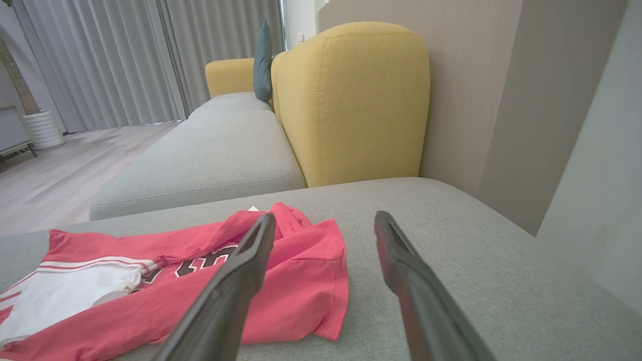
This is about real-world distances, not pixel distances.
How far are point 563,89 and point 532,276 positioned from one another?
0.422 m

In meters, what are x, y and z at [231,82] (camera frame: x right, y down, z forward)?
(-0.929, -1.229, 2.550)

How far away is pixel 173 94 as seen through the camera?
3203mm

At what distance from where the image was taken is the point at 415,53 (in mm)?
546

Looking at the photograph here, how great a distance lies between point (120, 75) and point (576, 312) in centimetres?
427.5

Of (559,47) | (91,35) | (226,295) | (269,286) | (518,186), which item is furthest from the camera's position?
(91,35)

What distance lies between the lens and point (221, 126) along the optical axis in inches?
44.57

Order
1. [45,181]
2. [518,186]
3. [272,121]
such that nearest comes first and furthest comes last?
[518,186] < [272,121] < [45,181]

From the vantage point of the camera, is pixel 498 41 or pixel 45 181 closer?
pixel 498 41

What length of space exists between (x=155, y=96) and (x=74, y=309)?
3807mm

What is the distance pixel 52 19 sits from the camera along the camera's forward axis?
2.612 m

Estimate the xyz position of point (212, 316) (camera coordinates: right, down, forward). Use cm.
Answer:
(-3.0, 3.2, 6.7)

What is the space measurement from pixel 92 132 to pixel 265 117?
3265mm

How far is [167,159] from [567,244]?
1.106 meters

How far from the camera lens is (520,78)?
1.424 feet

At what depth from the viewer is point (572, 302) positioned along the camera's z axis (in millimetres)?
250

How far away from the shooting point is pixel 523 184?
0.556 metres

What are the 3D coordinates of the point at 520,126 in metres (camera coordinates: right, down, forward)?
(0.397, -0.149, 0.481)

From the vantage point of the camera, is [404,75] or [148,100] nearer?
[404,75]

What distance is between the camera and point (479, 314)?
0.243 meters

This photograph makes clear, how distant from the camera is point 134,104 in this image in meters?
3.188

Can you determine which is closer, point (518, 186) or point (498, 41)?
point (498, 41)

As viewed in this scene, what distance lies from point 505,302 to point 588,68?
0.531 m
